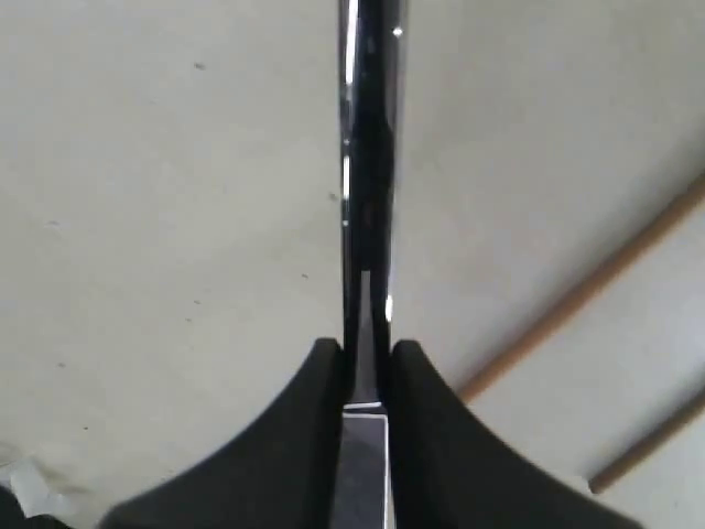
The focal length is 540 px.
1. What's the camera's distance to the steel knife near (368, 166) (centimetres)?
Looks like 9.2 cm.
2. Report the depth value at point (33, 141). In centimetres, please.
I'd say 17.2 cm.
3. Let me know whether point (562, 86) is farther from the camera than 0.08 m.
Yes.
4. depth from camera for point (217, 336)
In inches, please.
Roughly 8.6 in from the viewpoint.
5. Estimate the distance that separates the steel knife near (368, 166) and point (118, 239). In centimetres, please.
It's about 13.3 cm.
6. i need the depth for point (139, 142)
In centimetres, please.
Roughly 17.2 cm.
